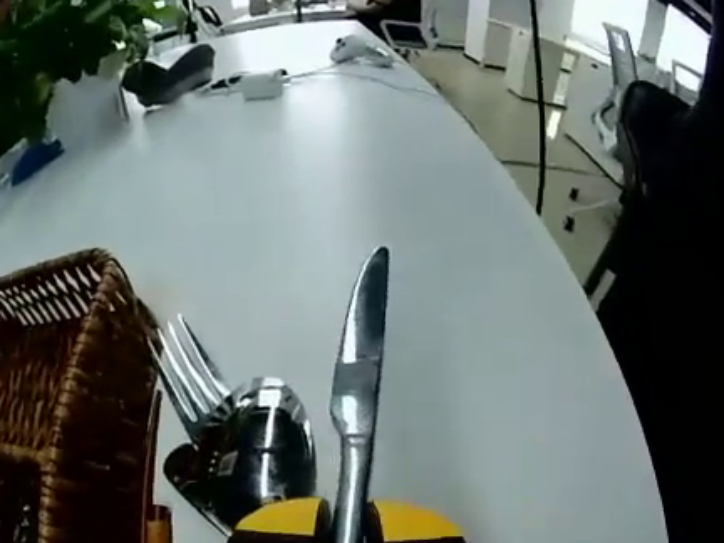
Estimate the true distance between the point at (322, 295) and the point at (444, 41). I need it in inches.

roughly 207.3 in

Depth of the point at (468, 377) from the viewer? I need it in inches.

It's roughly 5.8 in from the lens.

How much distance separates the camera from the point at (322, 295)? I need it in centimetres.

Estimated at 18.0 cm.

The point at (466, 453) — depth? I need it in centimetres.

The depth is 12.3 cm.

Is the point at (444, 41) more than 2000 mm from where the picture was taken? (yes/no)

Yes.

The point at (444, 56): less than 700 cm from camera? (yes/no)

Yes.

